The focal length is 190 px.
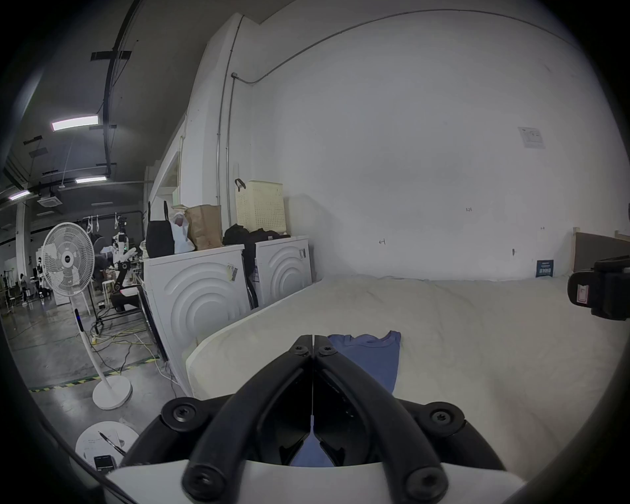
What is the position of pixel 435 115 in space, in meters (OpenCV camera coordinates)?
(0.860, -0.981, 0.928)

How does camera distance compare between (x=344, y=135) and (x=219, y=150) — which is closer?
(x=344, y=135)

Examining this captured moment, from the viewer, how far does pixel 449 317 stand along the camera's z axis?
0.585 metres

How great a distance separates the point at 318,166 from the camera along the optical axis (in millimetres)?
1565

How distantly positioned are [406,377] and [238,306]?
92.4 centimetres

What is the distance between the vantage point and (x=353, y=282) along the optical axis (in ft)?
3.997

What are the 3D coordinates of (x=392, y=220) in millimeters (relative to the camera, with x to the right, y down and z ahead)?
(558, -230, 1274)

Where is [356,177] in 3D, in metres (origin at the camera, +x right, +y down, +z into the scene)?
(0.324, -0.588, 1.382)

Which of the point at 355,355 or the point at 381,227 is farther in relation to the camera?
the point at 381,227

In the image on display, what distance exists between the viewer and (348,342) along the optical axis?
0.542 metres

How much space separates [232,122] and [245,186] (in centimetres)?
120.9

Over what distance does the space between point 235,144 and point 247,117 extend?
0.505m

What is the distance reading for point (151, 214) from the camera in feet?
12.412

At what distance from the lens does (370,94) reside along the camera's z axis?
1.158 metres

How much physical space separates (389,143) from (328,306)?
47.68 inches

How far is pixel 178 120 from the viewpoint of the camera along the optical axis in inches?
100.49

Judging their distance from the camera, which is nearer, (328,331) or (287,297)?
(328,331)

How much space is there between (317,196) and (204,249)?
1.059 m

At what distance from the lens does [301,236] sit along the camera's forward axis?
1502mm

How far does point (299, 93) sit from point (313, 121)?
46.9 cm

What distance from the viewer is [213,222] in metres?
0.942

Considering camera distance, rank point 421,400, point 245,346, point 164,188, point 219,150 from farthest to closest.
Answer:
1. point 164,188
2. point 219,150
3. point 245,346
4. point 421,400

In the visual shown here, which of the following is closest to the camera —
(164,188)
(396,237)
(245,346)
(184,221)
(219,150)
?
(245,346)
